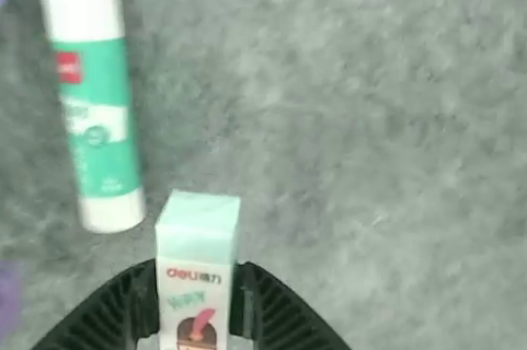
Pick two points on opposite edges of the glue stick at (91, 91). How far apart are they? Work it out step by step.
Physical size ≈ 2.0 cm
Endpoints: (60, 96), (130, 86)
Size in pixels = sqrt((130 - 60)^2 + (96 - 86)^2) = 71 px
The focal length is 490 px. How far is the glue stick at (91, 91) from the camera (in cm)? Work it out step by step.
Depth = focal length * physical size / size in pixels = 490 * 2.0 / 71 = 13.8 cm
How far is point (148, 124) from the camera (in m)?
0.165
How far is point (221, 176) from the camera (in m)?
0.173
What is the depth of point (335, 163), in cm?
17.0
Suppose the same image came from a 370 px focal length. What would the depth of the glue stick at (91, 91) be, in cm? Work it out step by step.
Depth = focal length * physical size / size in pixels = 370 * 2.0 / 71 = 10.4 cm
